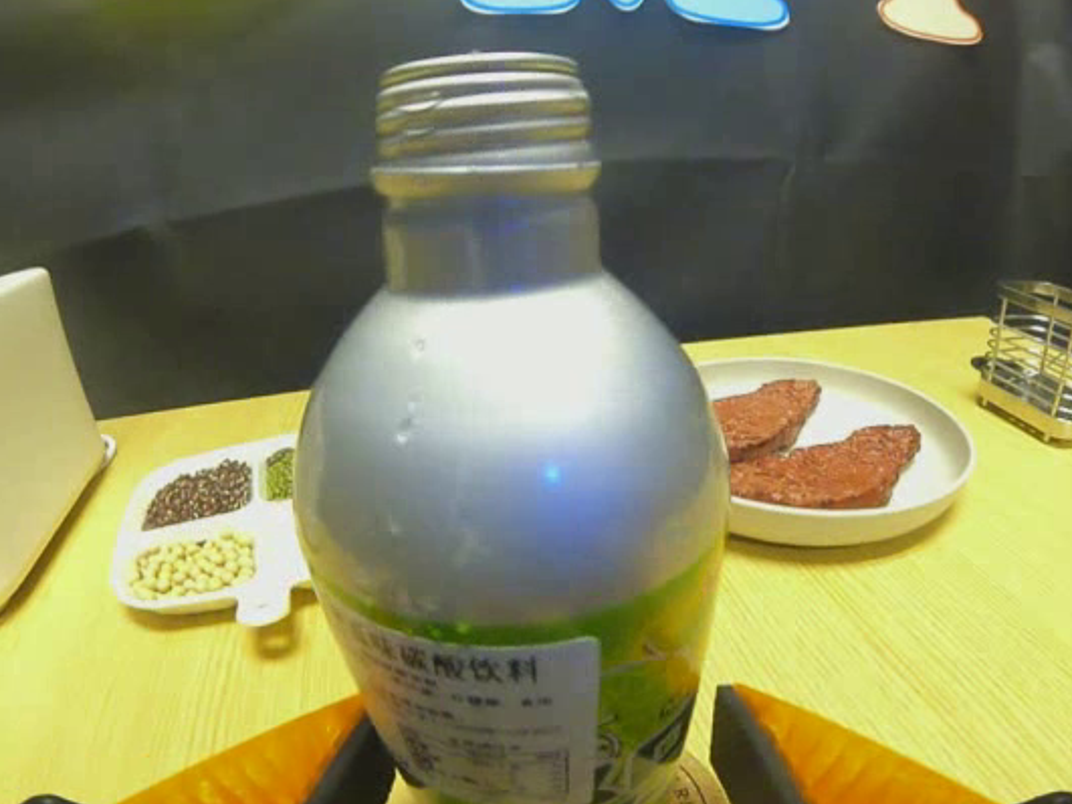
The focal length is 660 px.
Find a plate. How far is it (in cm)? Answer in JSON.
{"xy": [865, 400], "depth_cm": 39.5}
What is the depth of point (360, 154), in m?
0.464
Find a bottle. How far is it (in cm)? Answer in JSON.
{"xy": [505, 445], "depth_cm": 6.9}
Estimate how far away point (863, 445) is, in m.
0.326
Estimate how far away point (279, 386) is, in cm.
52.5
